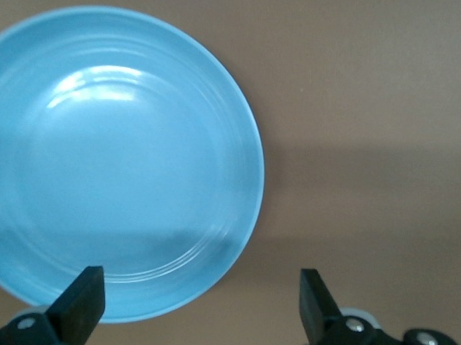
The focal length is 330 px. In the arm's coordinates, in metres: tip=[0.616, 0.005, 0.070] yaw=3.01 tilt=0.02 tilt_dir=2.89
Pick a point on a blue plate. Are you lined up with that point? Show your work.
Blue plate: pixel (105, 147)
Going straight down, the gripper lands at: (208, 231)
Error right in the image ≈ -0.068 m
Error up in the image ≈ 0.058 m
Image right, in the arm's axes = (cos(yaw), sin(yaw)) = (cos(3.01), sin(3.01)) = (-0.991, 0.131)
Image up, in the arm's axes = (-sin(yaw), cos(yaw)) = (-0.131, -0.991)
Move = error right × image right + error up × image up = -0.068 × (-0.991, 0.131) + 0.058 × (-0.131, -0.991) = (0.060, -0.066) m
Target = tip + move = (0.616, 0.005) + (0.060, -0.066) = (0.676, -0.061) m
Distance to move = √(0.060² + (-0.066)²) = 0.089 m
Lined up (within 0.02 m)? 0.089 ≥ 0.02, so no
